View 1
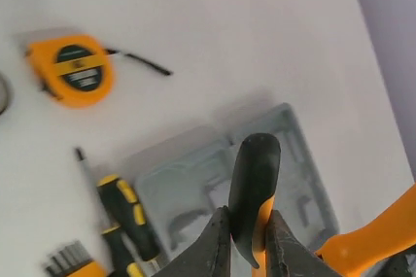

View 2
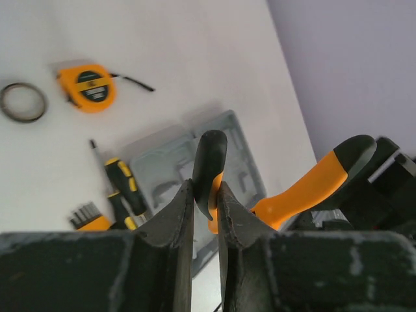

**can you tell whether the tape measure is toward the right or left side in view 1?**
Left.

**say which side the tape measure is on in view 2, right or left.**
Left.

